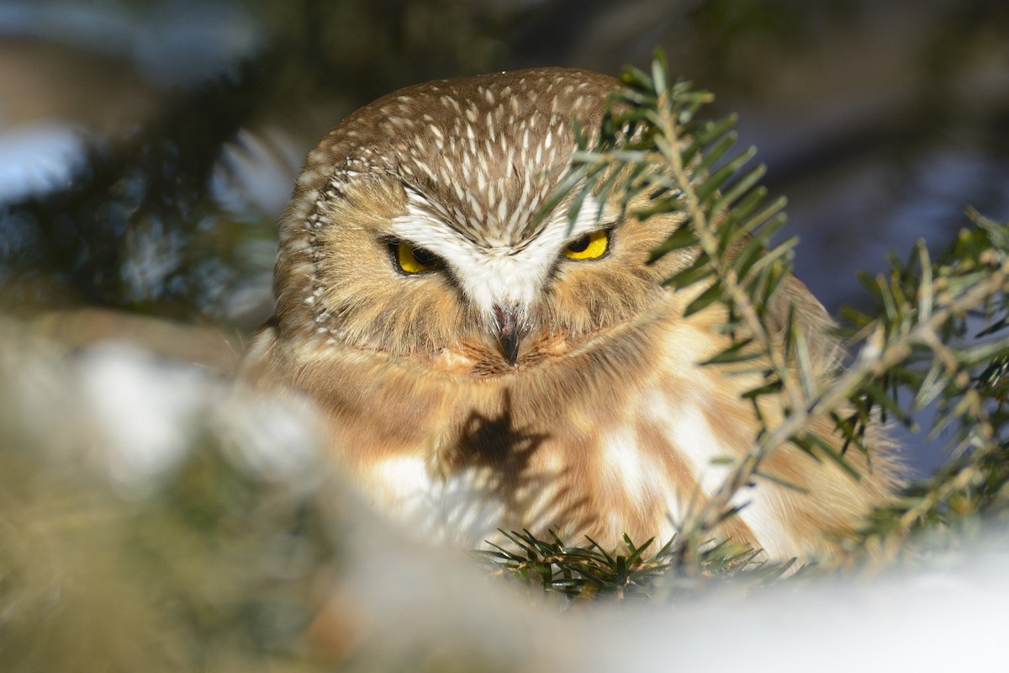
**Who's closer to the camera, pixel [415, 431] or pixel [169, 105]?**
pixel [415, 431]

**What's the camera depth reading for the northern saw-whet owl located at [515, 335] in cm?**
21.3 centimeters

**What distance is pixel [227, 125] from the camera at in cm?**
24.7 centimeters

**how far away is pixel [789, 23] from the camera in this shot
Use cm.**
28.1 centimeters

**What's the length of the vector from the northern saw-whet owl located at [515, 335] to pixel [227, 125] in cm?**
7.4 centimeters

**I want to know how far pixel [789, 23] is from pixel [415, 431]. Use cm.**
13.1 centimeters

